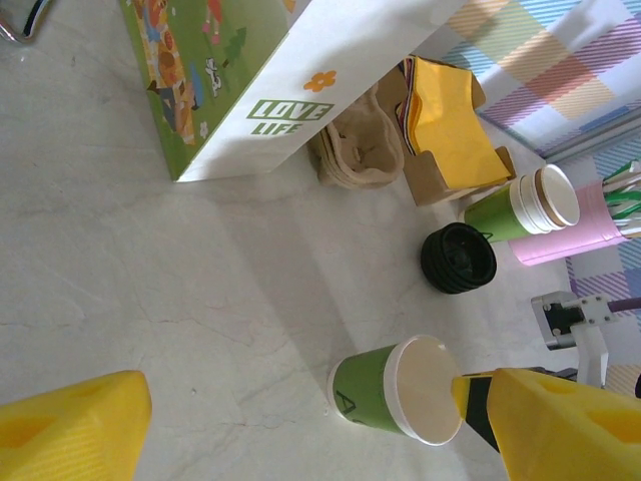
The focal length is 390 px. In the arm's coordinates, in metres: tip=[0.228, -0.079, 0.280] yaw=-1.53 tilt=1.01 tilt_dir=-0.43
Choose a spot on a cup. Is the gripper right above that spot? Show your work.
Cup: at (393, 388)
Spot straight below the gripper: (112, 402)
Gap right in the picture ≈ 0.183 m
Gap up in the picture ≈ 0.010 m
Picture right, in the arm's axes = (cos(yaw), sin(yaw)) = (cos(-1.53), sin(-1.53)) = (0.041, -0.999)
Picture up, in the arm's axes = (-sin(yaw), cos(yaw)) = (0.999, 0.041)
Move = gap right × picture right + gap up × picture up = 0.183 × (0.041, -0.999) + 0.010 × (0.999, 0.041) = (0.017, -0.182) m
Goal = tip + move = (0.228, -0.079) + (0.017, -0.182) = (0.245, -0.261) m
Length of the move = √(0.017² + (-0.182)²) = 0.183 m
Lined up (within 0.02 m)? 0.183 ≥ 0.02, so no
